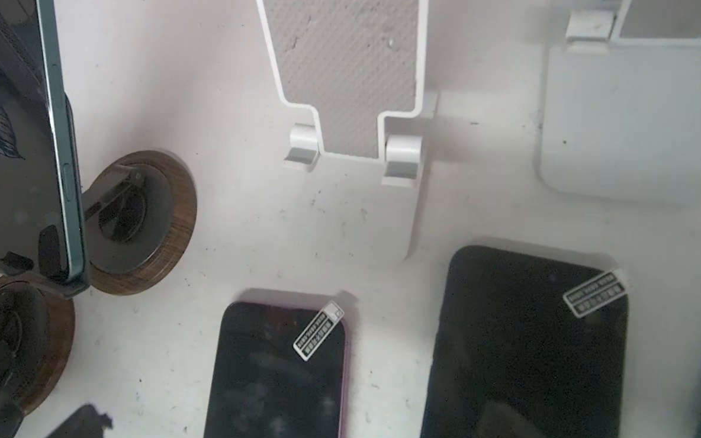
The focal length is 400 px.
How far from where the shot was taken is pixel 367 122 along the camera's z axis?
18.1cm

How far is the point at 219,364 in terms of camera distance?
211mm

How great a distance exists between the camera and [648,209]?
20.5cm

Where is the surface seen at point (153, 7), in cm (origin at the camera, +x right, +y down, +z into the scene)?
(-16.8, -16.8, 31.0)

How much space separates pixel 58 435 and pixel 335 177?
17.7cm

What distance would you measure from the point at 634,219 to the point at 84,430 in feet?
0.749

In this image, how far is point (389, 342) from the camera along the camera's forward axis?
0.209 meters

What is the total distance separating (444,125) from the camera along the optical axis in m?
0.235

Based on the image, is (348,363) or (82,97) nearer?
(348,363)

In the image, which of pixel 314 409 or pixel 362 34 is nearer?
pixel 362 34

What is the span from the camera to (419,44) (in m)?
0.147

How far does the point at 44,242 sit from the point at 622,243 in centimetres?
27.8

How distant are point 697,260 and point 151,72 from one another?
13.47 inches

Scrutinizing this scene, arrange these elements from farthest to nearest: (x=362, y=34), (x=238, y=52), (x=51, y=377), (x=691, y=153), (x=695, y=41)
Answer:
(x=238, y=52) > (x=51, y=377) > (x=691, y=153) > (x=695, y=41) > (x=362, y=34)

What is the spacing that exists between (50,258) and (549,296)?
23.9cm

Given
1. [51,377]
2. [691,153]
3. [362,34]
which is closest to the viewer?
[362,34]

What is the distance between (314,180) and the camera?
235 mm

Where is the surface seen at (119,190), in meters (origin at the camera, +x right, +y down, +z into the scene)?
(-0.146, -0.017, 0.232)

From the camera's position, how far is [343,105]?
177 millimetres

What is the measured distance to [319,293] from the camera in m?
0.222

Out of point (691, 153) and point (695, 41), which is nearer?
point (695, 41)

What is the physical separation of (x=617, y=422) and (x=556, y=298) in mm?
47

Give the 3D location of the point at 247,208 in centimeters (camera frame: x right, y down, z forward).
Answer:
(-6.5, -0.7, 24.3)
